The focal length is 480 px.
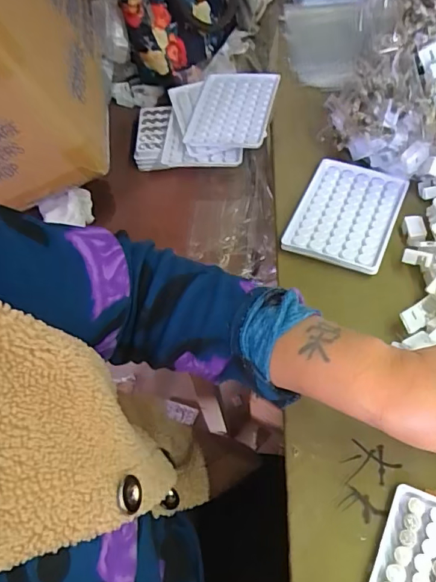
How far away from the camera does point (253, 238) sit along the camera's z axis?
1.768 ft

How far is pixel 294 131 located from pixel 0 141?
306 mm

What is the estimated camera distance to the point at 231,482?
0.50 metres

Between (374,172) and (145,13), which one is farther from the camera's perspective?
(145,13)

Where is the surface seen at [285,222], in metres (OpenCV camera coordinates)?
(0.071, -0.064, 0.489)

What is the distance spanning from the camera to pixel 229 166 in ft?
1.89

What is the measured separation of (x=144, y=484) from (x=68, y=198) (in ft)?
1.18

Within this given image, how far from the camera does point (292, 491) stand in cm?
32.9

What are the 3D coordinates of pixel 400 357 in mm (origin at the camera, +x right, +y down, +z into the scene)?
(115, 43, 285)

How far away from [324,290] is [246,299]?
0.446ft

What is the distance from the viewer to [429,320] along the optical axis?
0.39 metres

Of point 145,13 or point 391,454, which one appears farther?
point 145,13

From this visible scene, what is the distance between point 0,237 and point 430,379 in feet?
0.85

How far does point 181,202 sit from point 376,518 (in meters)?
0.41

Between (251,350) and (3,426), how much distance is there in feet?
0.49

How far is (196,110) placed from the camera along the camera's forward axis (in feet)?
2.00

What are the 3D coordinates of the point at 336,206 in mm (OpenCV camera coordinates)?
(121, -79, 481)

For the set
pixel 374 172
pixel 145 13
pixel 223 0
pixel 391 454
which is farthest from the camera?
pixel 223 0

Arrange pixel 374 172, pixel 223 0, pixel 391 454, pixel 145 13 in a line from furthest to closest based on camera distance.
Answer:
1. pixel 223 0
2. pixel 145 13
3. pixel 374 172
4. pixel 391 454

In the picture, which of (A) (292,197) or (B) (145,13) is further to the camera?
(B) (145,13)

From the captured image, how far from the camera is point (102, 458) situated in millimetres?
287

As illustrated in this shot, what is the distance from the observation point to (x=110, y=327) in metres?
0.34

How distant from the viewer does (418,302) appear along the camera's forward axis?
395 mm
